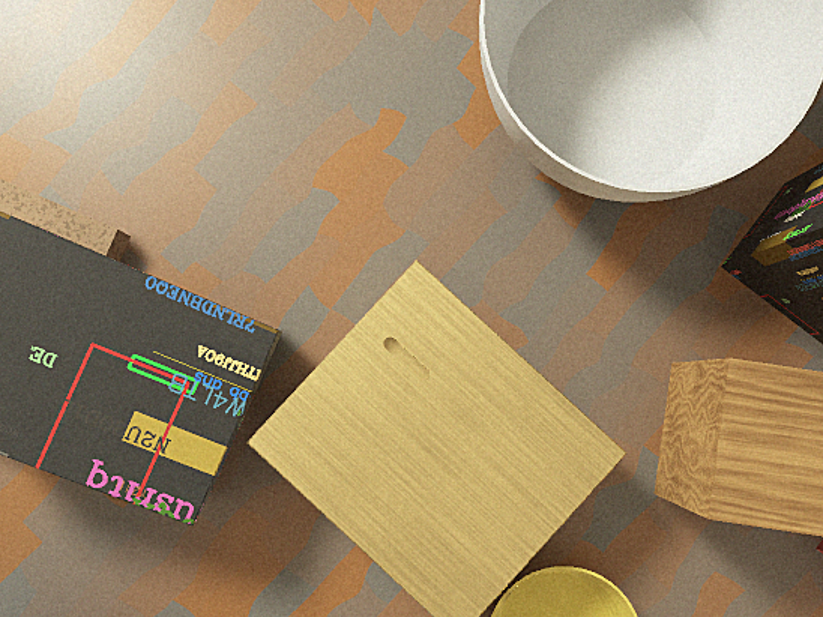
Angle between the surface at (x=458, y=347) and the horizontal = 0°
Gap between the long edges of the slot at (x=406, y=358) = 0.005 m
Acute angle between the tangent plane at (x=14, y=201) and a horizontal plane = 0°
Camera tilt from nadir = 6°
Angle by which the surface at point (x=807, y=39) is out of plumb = 7°
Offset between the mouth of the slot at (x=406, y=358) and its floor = 0.003 m
